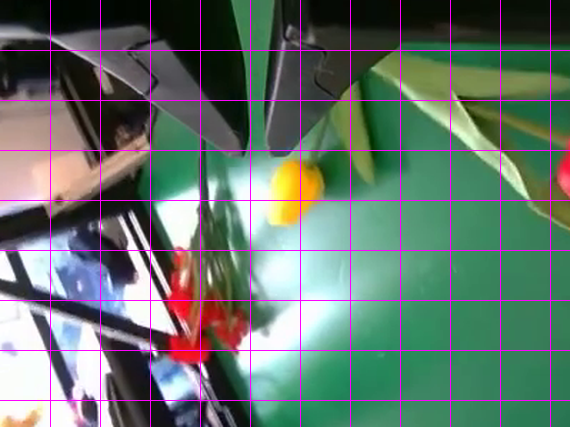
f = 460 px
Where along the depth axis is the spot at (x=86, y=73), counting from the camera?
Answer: approx. 71.3 cm
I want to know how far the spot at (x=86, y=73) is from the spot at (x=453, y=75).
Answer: approx. 65.2 cm
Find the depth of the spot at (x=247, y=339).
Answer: approx. 49.2 cm
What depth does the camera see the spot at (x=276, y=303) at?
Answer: approx. 41.6 cm
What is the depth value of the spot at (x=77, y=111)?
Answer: approx. 71.8 cm
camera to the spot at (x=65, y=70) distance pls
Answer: approx. 71.1 cm
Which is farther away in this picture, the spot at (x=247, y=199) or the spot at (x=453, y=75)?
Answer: the spot at (x=247, y=199)
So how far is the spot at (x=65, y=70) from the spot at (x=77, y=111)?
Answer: approx. 6.3 cm
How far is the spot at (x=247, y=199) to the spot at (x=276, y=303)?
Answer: approx. 9.7 cm
